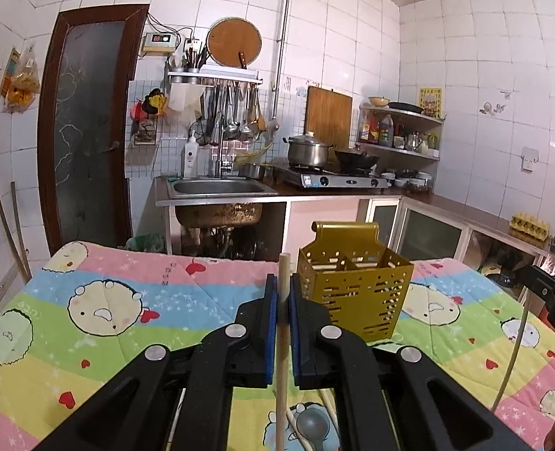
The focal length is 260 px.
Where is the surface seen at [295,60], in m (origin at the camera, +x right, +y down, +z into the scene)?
(0.126, -1.176, 1.562)

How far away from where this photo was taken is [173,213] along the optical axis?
1.17 meters

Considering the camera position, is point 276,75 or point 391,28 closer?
point 276,75

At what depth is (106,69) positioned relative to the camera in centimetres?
106.4

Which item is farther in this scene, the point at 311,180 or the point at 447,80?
the point at 447,80

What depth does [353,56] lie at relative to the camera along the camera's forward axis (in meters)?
1.75

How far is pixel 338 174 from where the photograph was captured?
1489 millimetres

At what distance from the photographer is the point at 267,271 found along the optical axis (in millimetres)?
514

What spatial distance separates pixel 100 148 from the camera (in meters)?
1.23

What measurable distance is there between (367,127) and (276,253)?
1.37 meters

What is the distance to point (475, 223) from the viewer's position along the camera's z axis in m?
1.17

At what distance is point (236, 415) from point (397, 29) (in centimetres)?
302.1

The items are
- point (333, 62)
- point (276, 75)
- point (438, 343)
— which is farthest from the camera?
point (333, 62)

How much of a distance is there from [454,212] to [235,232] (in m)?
1.40

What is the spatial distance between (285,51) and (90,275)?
1.77 m

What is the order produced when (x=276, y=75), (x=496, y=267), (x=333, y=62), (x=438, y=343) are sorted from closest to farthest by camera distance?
(x=438, y=343) → (x=496, y=267) → (x=276, y=75) → (x=333, y=62)

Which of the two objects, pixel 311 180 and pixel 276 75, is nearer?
pixel 311 180

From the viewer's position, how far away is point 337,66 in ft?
5.64

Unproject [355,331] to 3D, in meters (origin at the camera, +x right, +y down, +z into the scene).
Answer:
(0.110, 0.150, 0.330)

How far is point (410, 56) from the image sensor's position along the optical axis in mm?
1857

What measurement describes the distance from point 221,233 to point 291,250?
0.45 m

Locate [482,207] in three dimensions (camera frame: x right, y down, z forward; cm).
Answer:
(159.4, -13.1, 153.6)

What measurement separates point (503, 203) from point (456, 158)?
1.819ft
